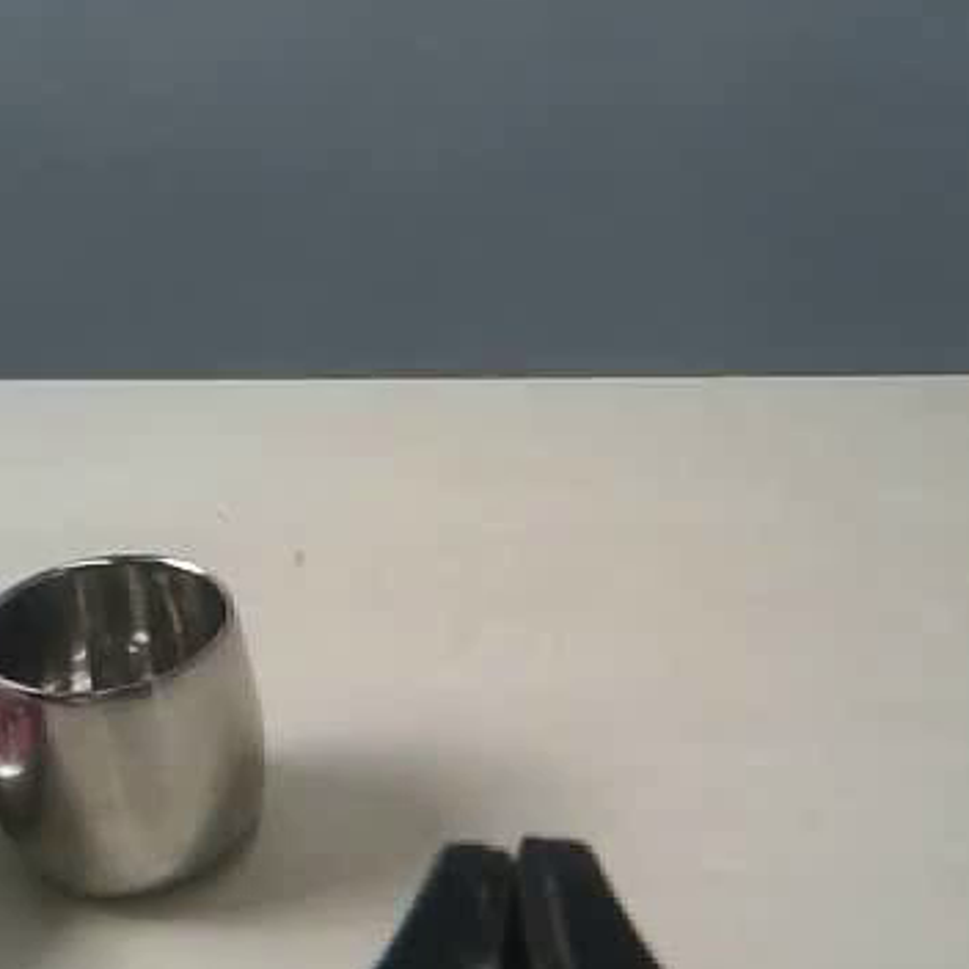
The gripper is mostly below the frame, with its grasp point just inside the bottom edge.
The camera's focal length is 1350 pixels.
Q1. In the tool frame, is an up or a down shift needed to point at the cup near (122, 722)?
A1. down

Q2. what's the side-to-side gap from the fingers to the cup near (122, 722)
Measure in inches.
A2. 4 left

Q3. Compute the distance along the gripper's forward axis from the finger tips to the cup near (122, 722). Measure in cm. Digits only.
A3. 20

